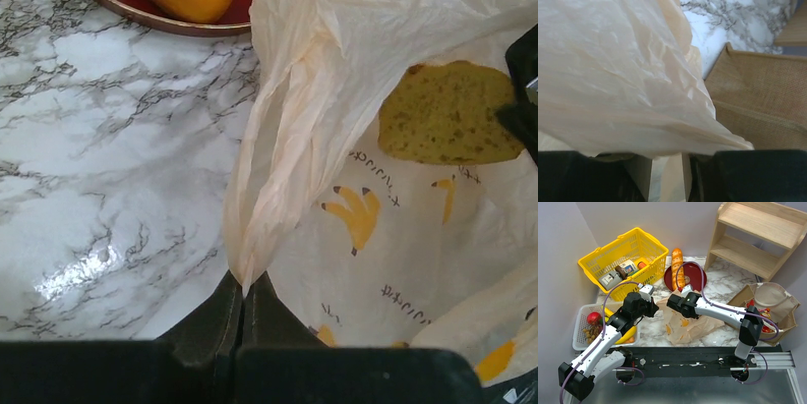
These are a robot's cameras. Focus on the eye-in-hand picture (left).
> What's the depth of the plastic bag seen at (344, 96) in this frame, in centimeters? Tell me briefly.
Maybe 16 cm.
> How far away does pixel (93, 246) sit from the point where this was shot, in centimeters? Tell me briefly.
29 cm, roughly.
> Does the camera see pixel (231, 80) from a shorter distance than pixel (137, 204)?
No
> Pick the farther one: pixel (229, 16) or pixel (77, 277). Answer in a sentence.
Pixel (229, 16), it's more distant.
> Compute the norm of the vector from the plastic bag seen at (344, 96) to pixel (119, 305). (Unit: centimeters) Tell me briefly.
About 23 cm, straight-line.
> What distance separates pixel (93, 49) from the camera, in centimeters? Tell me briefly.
Somewhere near 32 cm.
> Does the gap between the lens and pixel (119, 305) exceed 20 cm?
Yes
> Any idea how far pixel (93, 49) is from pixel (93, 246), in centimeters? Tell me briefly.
About 16 cm apart.
